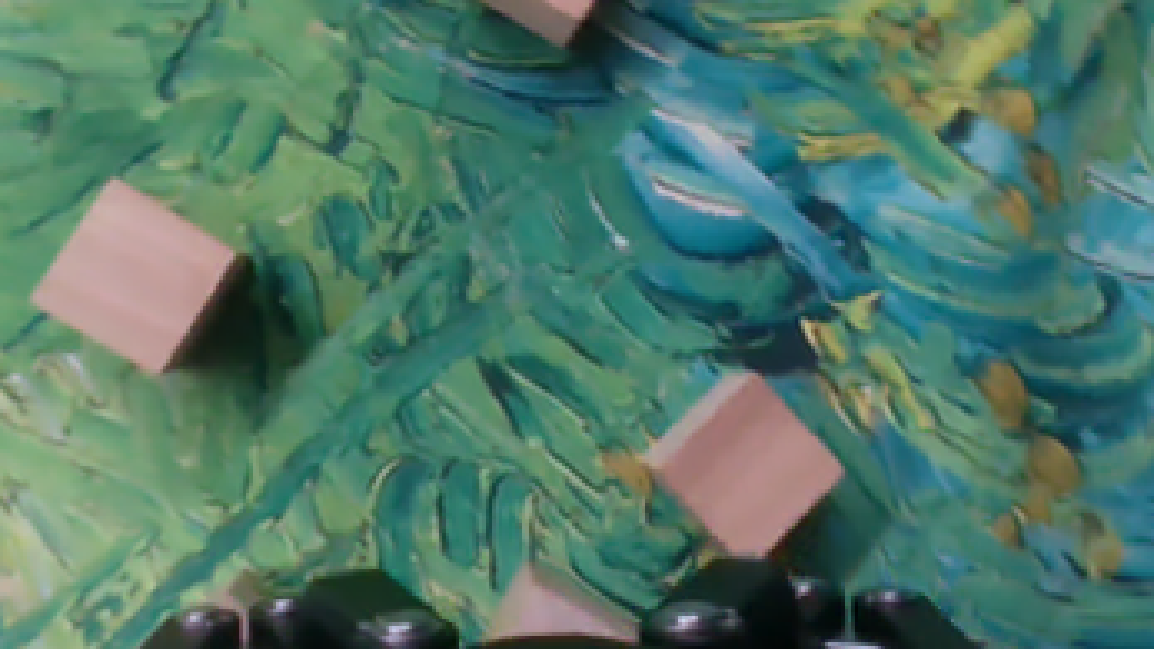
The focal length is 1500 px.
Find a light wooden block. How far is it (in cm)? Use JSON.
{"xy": [141, 277], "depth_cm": 30.5}
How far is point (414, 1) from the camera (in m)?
0.348
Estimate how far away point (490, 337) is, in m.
0.342
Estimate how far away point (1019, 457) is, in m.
0.351
